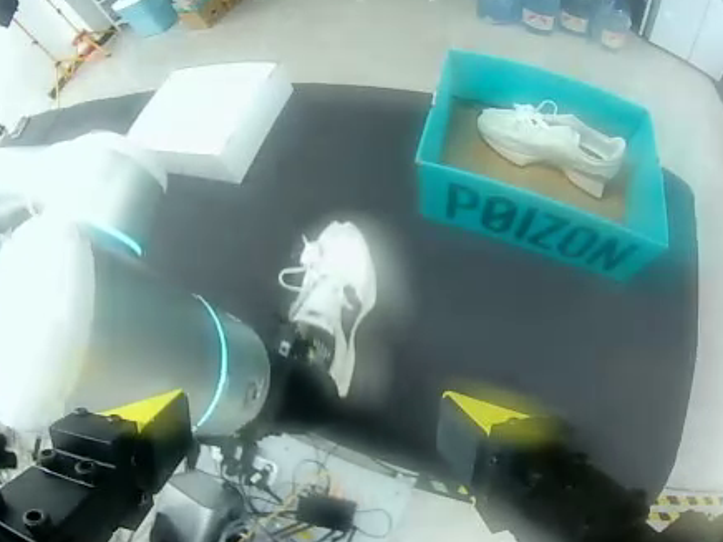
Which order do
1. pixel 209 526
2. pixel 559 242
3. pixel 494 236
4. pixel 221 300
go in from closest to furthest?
pixel 559 242
pixel 494 236
pixel 221 300
pixel 209 526

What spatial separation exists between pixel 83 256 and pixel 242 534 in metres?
1.302

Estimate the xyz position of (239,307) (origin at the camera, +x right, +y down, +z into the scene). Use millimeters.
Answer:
(-221, 67, 608)

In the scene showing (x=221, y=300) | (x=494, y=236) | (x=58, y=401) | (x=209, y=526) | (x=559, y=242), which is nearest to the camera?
(x=58, y=401)

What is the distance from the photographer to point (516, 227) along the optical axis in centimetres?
50.8

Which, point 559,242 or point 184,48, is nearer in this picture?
point 559,242

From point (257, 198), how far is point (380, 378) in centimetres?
42.4

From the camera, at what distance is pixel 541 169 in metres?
0.587

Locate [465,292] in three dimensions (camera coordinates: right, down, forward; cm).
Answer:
(16.8, 3.4, 55.0)

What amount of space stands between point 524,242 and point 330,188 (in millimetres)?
368

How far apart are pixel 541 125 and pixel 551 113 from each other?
4.3 centimetres

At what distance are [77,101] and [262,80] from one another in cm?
386.7

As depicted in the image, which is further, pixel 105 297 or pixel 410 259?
pixel 410 259

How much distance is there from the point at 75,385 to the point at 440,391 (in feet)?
1.630

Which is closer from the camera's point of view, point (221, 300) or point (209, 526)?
point (221, 300)

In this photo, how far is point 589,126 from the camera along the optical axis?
20.39 inches

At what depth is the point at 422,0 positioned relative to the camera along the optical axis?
1978 mm

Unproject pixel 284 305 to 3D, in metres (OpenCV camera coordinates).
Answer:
(-0.133, 0.060, 0.595)

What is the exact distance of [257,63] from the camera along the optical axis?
0.696 m

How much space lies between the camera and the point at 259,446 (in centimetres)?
111.9

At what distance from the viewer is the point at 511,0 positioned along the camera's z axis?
156.3 cm

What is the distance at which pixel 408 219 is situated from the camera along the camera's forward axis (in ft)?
1.988

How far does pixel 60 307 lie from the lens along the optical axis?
0.270 feet
